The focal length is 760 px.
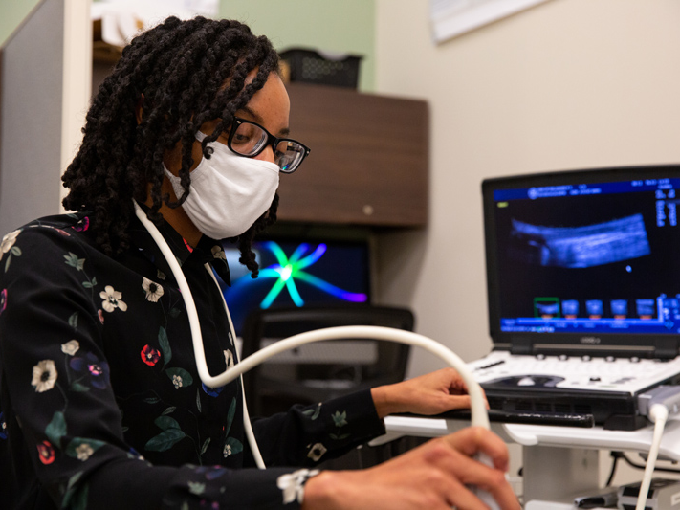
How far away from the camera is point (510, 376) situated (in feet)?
4.14

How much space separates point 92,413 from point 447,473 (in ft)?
0.96

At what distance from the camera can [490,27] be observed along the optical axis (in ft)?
8.03

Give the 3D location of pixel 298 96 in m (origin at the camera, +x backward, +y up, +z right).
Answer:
(-2.45, 0.51, -0.13)

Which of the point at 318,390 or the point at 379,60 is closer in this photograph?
the point at 318,390

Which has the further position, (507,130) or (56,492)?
(507,130)

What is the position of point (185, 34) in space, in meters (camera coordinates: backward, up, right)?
(-0.89, 0.26, -0.18)

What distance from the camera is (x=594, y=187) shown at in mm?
1429

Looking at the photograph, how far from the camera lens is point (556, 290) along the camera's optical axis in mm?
1471

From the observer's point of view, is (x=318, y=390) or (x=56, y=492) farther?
(x=318, y=390)

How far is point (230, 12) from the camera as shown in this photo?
2725 millimetres

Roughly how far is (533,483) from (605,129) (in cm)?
124

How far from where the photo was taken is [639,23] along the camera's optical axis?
2.01 m

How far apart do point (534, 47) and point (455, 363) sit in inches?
75.9

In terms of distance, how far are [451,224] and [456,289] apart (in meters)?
0.22

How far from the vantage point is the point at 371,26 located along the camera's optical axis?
2972 millimetres

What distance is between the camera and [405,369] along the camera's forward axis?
6.90 feet

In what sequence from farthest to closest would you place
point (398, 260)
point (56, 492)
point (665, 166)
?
point (398, 260), point (665, 166), point (56, 492)

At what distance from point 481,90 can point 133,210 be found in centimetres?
183

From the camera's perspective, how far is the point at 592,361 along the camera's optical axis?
4.51 feet

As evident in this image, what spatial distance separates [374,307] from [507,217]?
2.08 feet

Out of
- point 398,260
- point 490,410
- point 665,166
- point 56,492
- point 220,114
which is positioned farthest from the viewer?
point 398,260

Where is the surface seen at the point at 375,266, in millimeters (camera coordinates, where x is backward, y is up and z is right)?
(-2968, -45, 138)
